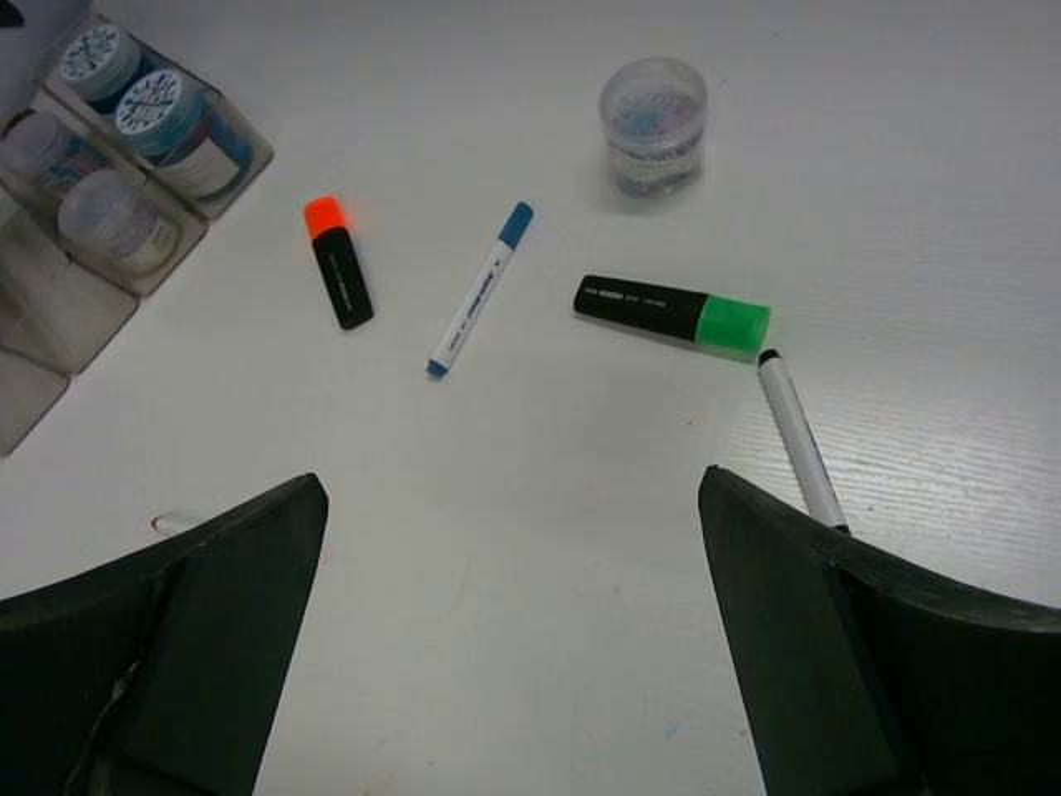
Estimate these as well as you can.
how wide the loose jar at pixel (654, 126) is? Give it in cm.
Best guess: 6 centimeters.
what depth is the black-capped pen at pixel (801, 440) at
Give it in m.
Approximately 0.31 meters.
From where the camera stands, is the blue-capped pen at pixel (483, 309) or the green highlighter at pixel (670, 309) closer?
the green highlighter
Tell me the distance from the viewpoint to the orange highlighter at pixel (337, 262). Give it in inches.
Around 17 inches.
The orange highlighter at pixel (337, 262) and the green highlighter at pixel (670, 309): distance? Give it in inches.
Looks like 9 inches.
